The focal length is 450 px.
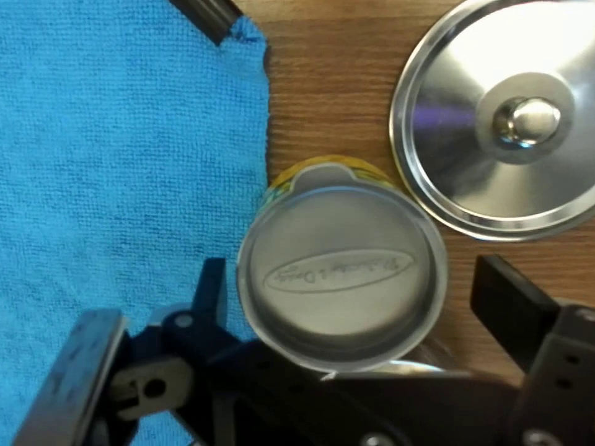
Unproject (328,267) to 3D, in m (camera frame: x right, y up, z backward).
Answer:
(0.009, -0.014, -0.143)

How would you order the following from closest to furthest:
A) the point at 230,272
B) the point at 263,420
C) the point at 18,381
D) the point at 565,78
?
the point at 263,420 < the point at 565,78 < the point at 230,272 < the point at 18,381

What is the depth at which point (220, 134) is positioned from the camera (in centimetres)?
18.8

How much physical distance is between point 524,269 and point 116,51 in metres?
0.194

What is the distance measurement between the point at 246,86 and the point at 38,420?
0.454ft

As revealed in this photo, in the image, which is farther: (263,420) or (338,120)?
(338,120)

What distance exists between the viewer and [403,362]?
0.648 feet

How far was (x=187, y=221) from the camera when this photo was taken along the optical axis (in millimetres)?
200

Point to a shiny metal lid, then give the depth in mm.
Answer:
(530, 124), 175 mm

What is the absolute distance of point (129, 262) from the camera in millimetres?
207

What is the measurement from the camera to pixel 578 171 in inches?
7.17

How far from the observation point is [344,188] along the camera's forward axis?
0.136 meters

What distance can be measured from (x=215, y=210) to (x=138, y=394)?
0.333ft

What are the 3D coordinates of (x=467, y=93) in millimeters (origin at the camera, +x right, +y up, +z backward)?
(64, 49, -176)

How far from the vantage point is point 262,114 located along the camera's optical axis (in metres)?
0.183

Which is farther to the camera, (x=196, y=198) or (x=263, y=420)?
(x=196, y=198)

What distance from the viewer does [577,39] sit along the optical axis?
0.169m

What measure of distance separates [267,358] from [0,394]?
0.711ft
